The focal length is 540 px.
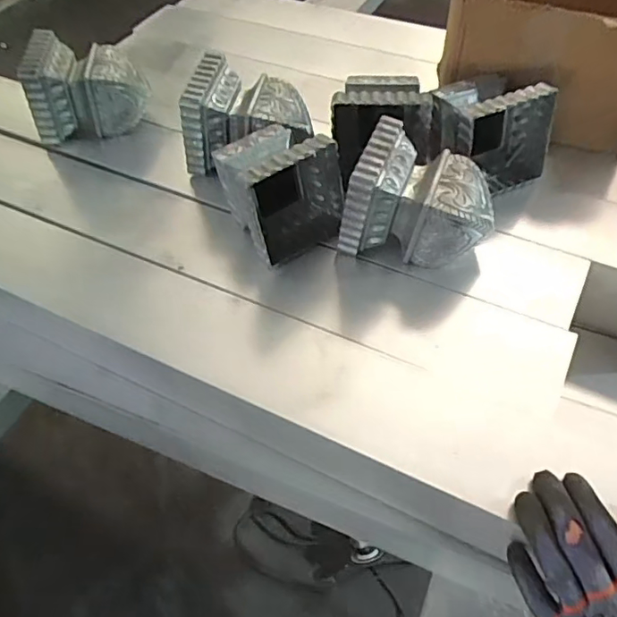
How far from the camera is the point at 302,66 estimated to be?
824 millimetres

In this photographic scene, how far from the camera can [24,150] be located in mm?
752

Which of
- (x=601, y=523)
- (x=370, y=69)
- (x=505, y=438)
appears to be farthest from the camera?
(x=370, y=69)

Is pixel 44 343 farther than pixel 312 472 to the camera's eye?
Yes

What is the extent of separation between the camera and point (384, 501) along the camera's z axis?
526 millimetres

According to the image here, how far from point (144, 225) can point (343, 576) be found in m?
0.859

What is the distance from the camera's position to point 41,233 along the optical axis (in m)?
0.657

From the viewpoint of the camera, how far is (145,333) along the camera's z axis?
544 millimetres

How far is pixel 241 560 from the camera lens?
118.1 centimetres

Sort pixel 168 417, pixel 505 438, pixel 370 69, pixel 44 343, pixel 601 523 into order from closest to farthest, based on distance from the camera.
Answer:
pixel 601 523 < pixel 505 438 < pixel 168 417 < pixel 44 343 < pixel 370 69

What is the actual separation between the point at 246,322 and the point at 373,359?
13.3cm

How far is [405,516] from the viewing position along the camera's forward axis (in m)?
0.520

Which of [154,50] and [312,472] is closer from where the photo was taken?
[312,472]

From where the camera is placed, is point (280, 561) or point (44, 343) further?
point (280, 561)

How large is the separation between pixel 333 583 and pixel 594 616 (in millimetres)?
850

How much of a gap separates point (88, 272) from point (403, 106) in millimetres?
389

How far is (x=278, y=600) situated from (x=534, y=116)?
101.5 cm

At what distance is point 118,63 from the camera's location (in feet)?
2.403

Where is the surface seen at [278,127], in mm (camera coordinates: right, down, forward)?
(-33, -198, 599)

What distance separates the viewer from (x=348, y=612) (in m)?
1.096

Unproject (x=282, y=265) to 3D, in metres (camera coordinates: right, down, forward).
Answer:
(-0.028, -0.046, 0.583)

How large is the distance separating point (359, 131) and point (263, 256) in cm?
17.8

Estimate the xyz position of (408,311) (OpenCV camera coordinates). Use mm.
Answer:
(100, 3, 542)
